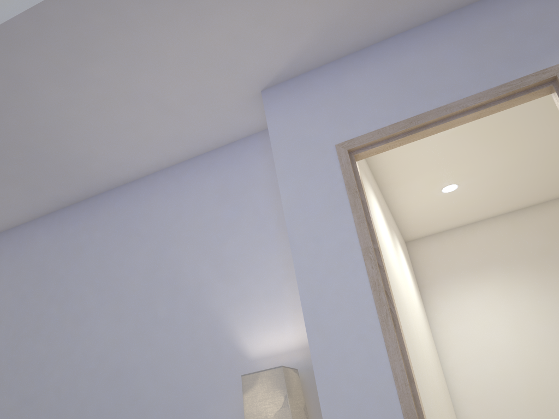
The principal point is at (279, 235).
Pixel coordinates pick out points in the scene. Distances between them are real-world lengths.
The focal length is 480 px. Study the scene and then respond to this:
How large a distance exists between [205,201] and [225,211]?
0.51ft

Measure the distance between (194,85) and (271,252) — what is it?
0.89m

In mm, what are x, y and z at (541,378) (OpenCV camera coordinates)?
(2147, 1175, 3956)

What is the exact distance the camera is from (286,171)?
219 cm

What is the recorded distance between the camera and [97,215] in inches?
117

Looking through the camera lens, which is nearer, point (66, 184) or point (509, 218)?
point (66, 184)

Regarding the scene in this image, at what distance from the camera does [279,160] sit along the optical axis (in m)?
2.23

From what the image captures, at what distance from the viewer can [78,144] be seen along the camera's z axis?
2544 millimetres

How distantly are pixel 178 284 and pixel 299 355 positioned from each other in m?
0.79

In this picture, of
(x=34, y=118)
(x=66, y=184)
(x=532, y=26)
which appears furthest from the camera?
(x=66, y=184)

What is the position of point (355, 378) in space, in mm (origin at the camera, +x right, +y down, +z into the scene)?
(282, 532, 1791)

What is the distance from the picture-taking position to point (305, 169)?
2.16 meters

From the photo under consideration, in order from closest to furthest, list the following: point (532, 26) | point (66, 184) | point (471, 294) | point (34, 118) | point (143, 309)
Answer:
point (532, 26) → point (34, 118) → point (143, 309) → point (66, 184) → point (471, 294)

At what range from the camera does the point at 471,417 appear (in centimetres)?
406

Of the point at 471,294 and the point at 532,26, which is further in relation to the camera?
the point at 471,294

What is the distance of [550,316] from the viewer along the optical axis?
4077mm

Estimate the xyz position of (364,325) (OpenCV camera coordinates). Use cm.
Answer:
(32, 34, 184)

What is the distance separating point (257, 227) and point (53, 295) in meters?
1.36

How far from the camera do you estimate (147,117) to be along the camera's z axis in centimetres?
244

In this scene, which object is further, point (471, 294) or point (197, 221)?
point (471, 294)

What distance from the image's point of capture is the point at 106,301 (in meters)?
2.73

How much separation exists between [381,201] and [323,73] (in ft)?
4.26

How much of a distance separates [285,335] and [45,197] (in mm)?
1759
